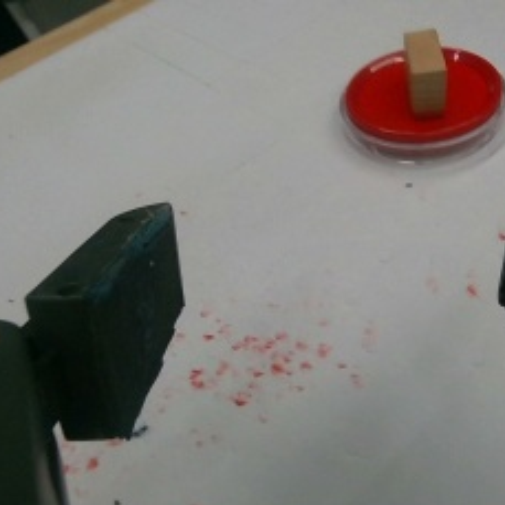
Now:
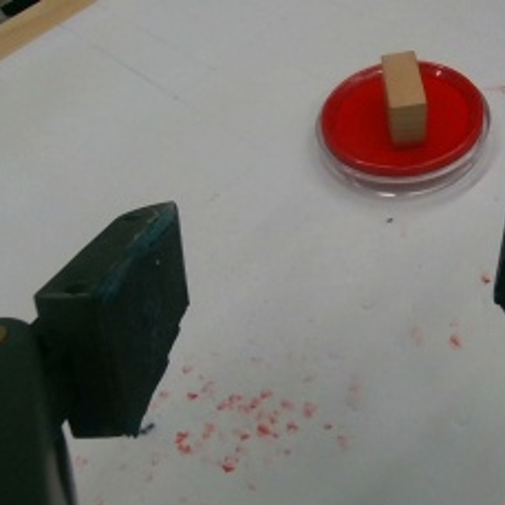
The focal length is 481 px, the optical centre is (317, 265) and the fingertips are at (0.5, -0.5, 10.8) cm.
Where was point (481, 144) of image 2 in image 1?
[500, 117]
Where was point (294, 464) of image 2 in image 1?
[306, 399]
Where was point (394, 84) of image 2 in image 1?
[416, 56]
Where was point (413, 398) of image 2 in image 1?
[429, 341]
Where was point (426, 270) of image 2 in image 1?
[444, 228]
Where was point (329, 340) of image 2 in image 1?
[346, 289]
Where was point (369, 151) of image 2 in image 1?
[390, 122]
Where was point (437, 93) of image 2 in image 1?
[456, 73]
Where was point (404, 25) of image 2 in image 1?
[428, 20]
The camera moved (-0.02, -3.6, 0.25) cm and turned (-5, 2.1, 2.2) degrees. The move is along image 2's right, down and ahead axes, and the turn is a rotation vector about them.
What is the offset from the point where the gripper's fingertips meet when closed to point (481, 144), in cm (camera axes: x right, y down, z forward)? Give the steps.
In image 1: (500, 117)
Lens distortion: small
Corrected for the turn = (500, 117) rotated by (5, -2.1, -2.2) degrees = (479, 65)
Parallax in y = 65 - 144 = -79 px
Pixels from centre = 65 - 265 = -200 px
Depth = (focal length × move down - pixels from centre × move ahead) / parallax = (481 × (-3.6) - (-200) × 0.25) / (-79) = (-1731.6 - (-50)) / (-79) = -1681.6 / (-79) = 21.3 cm
Right of the camera = (x - centre x) × depth / focal length = (481 - 317) × 21.3 / 481 = 7.3 cm
Down from the camera = (y - centre y) × depth / focal length = (144 - 265) × 21.3 / 481 = -5.4 cm
From the fingertips = (right, down, depth) - fingertips = (7.3, -5.4, 21.3) - (0.5, -0.5, 10.8) = (6.8, -4.9, 10.5) cm
Between the fingers? no
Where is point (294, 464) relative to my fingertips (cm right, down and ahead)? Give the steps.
In image 1: (306, 399)
Lens distortion: small
Corrected for the turn = (306, 399) rotated by (5, -2.1, -2.2) degrees = (293, 356)
Parallax in y = 356 - 464 = -108 px
Pixels from centre = 356 - 265 = 91 px
Depth = (focal length × move down - pixels from centre × move ahead) / parallax = (481 × (-3.6) - 91 × 0.25) / (-108) = (-1731.6 - 22.75) / (-108) = -1754.35 / (-108) = 16.2 cm
Right of the camera = (x - centre x) × depth / focal length = (294 - 317) × 16.2 / 481 = -0.8 cm
Down from the camera = (y - centre y) × depth / focal length = (464 - 265) × 16.2 / 481 = 6.7 cm
From the fingertips = (right, down, depth) - fingertips = (-0.8, 6.7, 16.2) - (0.5, -0.5, 10.8) = (-1.3, 7.2, 5.4) cm
Between the fingers? no
